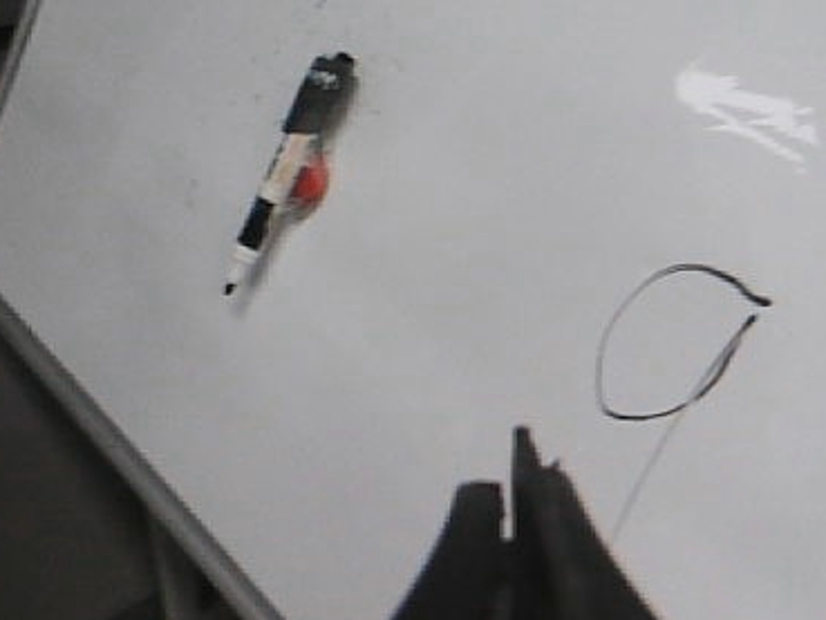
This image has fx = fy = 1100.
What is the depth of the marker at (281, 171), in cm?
61.4
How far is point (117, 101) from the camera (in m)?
0.72
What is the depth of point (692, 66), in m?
0.45
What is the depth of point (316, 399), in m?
0.57
